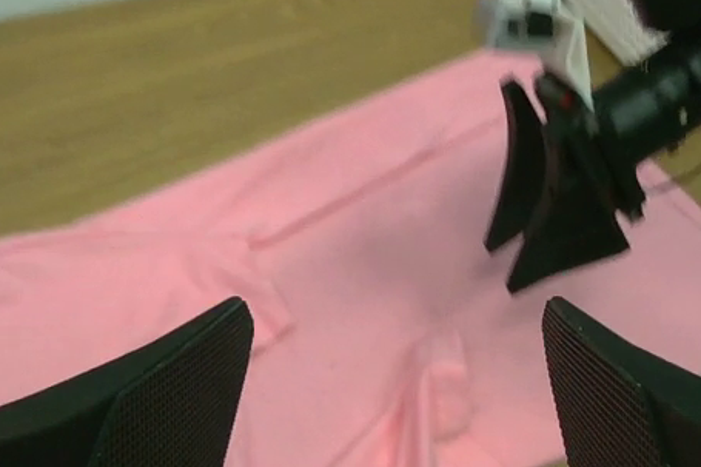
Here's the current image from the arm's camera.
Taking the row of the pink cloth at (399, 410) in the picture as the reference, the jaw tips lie above it.
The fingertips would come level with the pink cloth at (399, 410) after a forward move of 3.1 in.
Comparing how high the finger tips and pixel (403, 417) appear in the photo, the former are higher.
